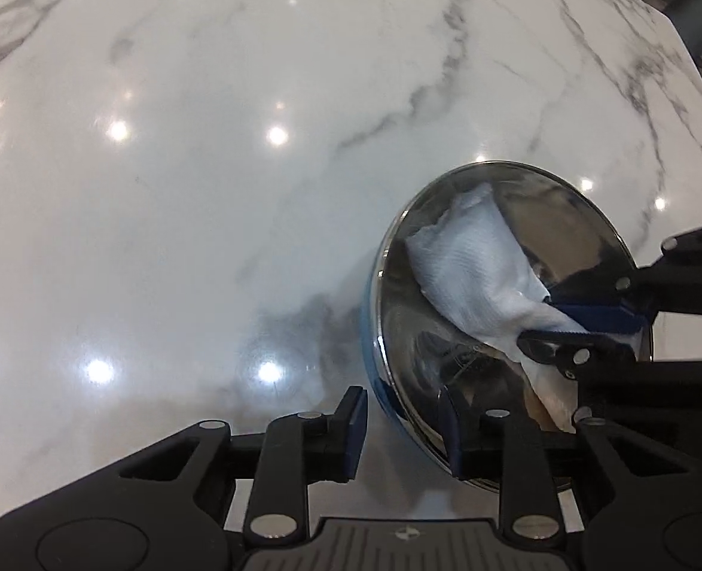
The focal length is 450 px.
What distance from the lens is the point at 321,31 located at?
0.245 meters

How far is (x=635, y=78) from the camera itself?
33.5 cm

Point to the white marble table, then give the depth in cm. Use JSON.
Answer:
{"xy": [216, 190], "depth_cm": 20.2}

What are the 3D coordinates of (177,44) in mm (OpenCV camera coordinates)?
(-104, -138, 218)

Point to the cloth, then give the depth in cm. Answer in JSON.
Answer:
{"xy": [469, 268], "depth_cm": 17.5}

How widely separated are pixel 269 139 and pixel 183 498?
0.613ft

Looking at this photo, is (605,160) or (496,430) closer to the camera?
(496,430)

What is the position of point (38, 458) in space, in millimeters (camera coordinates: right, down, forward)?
(-140, 73, 149)

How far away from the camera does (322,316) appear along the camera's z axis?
199 mm

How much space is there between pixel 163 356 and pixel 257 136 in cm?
11.6

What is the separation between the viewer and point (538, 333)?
0.173 meters

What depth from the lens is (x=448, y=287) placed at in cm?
17.9

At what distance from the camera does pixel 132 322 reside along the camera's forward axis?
0.177 m

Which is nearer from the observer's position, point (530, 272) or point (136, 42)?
point (530, 272)

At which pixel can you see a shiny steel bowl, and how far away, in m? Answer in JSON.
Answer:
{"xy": [576, 226], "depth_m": 0.178}

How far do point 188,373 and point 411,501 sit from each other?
0.114 metres

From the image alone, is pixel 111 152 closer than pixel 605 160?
Yes

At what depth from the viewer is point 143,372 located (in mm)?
173

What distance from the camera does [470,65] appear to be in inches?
10.58

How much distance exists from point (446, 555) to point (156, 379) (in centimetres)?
15.6
